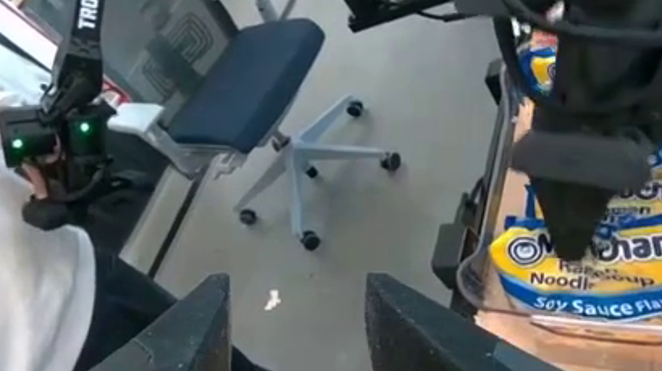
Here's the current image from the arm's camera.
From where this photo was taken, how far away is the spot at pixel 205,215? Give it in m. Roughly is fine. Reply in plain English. Around 2.4 metres.
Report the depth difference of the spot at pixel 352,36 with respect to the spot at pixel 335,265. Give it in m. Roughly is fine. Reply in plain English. I'd say 0.8 metres.
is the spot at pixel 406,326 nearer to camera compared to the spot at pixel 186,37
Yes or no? Yes
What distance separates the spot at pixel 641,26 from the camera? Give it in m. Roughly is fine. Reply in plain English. Around 0.3 metres.
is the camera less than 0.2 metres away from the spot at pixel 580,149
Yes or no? No
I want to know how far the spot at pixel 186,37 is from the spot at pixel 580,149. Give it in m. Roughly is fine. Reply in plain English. Looks like 1.8 metres.
